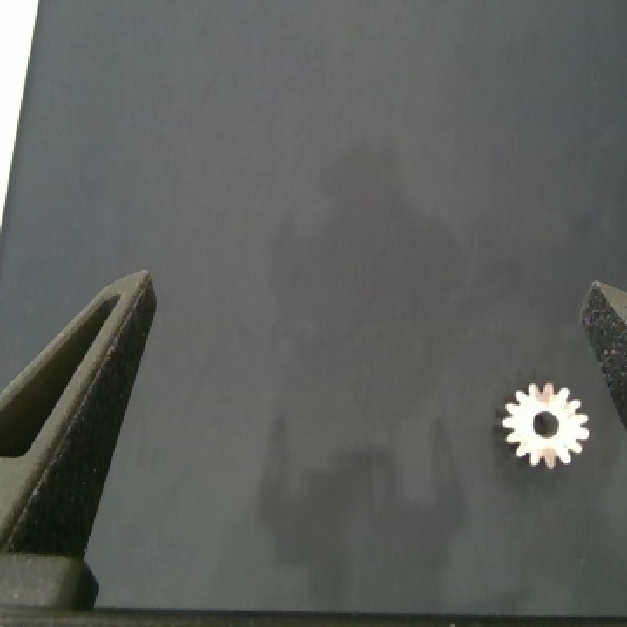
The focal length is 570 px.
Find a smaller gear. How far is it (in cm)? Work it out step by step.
Position in the image: (544, 420)
Opposite edges: (516, 392), (568, 453)
Apparent size = sqrt((568 - 516)^2 + (453 - 392)^2) = 80 px
Actual size: about 5.1 cm
Depth = focal length * actual size / apparent size = 570 * 5.1 / 80 = 36.3 cm
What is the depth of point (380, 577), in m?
0.365
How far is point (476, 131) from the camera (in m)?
0.429
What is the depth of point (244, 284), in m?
0.415
